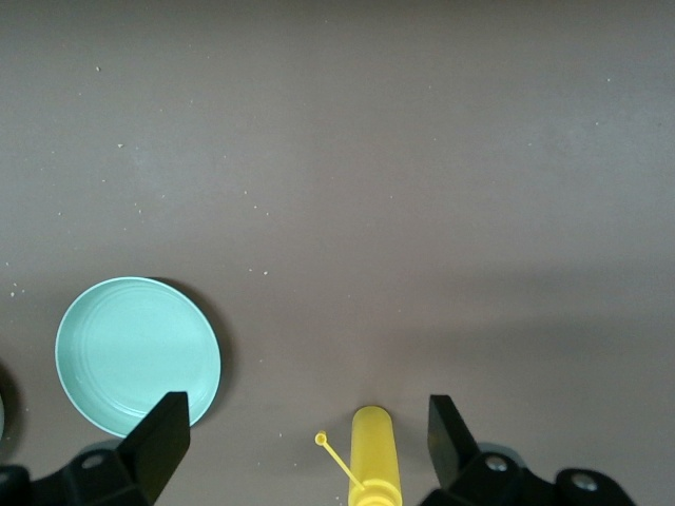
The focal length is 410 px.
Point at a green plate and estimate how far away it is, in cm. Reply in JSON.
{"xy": [137, 355], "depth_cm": 49.5}
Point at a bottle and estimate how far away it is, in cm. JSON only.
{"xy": [373, 453], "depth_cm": 39.5}
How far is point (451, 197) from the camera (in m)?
0.453
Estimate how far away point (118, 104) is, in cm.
46.4
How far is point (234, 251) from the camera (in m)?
0.476
